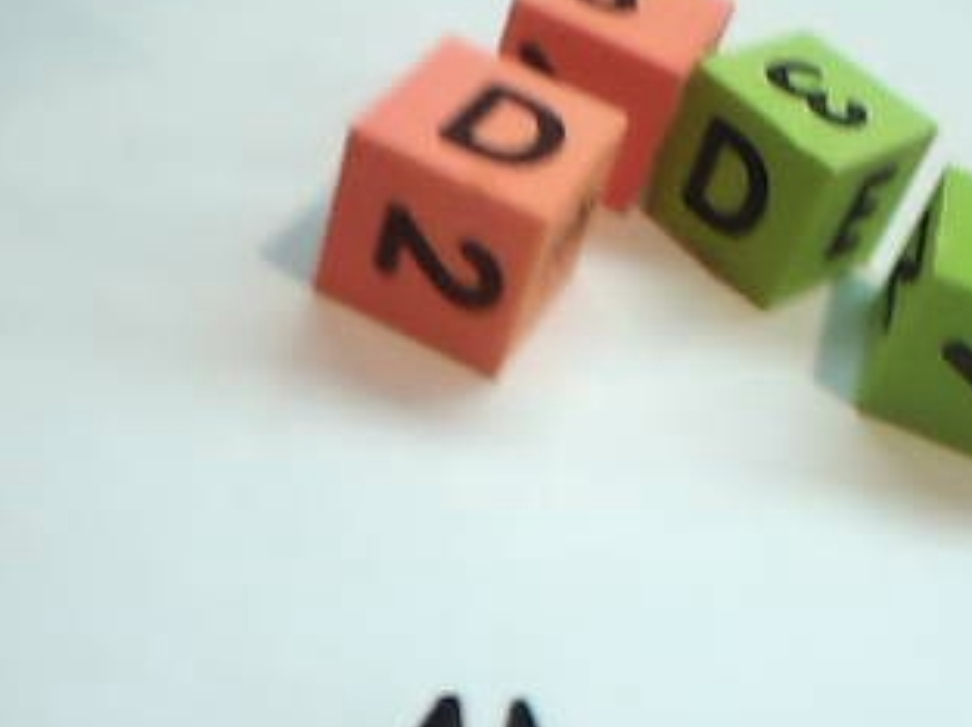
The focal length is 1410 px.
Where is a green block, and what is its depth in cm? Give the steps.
Location: (793, 153)
Edges: (708, 264), (851, 64)
Apparent size = √((851 - 708)² + (264 - 64)²) = 246 px
Physical size ≈ 6.8 cm
Depth = focal length · physical size / apparent size = 1410 · 6.8 / 246 = 39.0 cm
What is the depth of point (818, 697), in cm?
28.6
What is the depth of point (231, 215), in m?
0.35
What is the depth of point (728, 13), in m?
0.40
